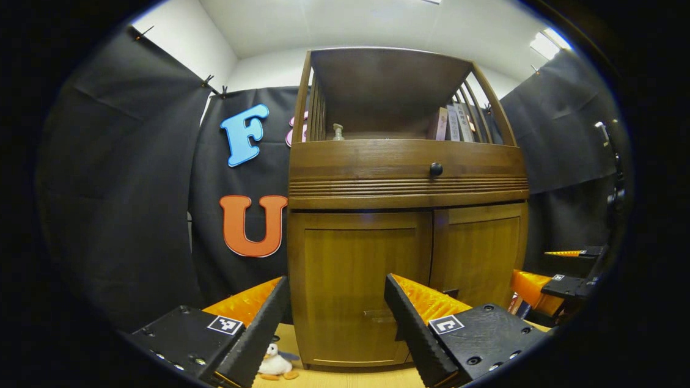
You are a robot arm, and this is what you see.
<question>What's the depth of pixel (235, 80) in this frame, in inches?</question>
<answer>50.4 inches.</answer>
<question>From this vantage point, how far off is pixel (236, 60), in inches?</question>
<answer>51.3 inches.</answer>
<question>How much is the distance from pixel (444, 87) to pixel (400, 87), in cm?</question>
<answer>19.3 centimetres.</answer>
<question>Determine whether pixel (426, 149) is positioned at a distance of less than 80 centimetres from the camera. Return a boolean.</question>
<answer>True</answer>
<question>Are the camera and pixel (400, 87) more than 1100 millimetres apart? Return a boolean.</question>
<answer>False</answer>
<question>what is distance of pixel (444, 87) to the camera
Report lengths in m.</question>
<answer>0.609 metres.</answer>
